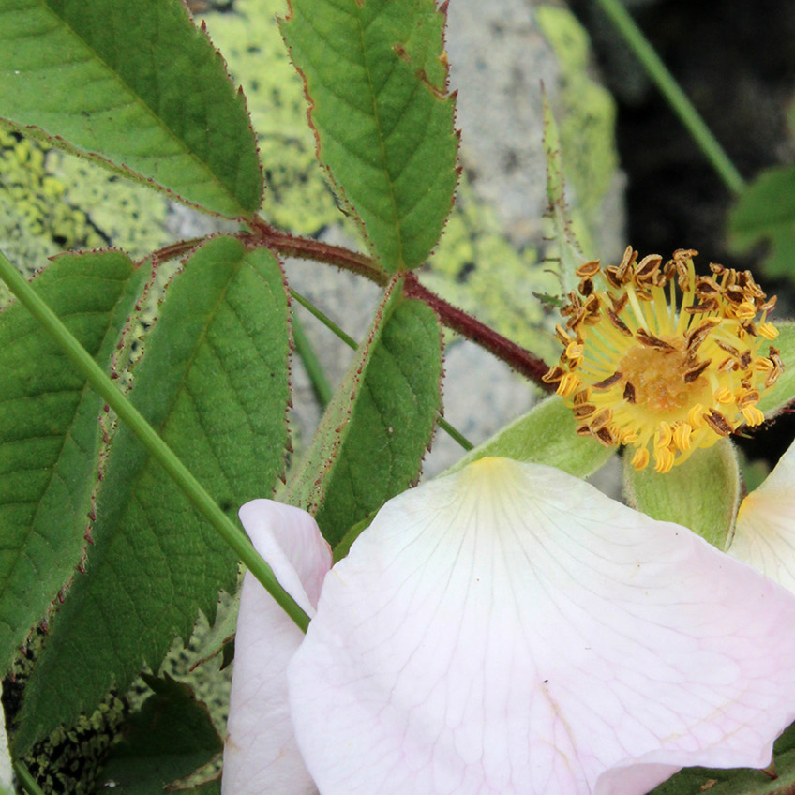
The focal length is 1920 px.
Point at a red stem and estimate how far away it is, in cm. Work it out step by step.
Location: (409, 288)
Edges: (174, 244), (545, 362)
Size in pixels = √((545 - 174)² + (362 - 244)²) = 389 px
True size ≈ 2.2 cm
Distance = focal length × true size / size in pixels = 1920 × 2.2 / 389 = 10.9 cm
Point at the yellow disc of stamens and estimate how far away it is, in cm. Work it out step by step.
Location: (664, 355)
Edges: (548, 370), (777, 352)
Size in pixels = √((777 - 548)² + (370 - 352)²) = 230 px
True size ≈ 1.3 cm
Distance = focal length × true size / size in pixels = 1920 × 1.3 / 230 = 10.9 cm
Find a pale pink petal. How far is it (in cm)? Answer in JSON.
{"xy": [531, 672], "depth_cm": 9.2}
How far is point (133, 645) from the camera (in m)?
0.100
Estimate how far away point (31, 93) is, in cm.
10.1
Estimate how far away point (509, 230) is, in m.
0.158
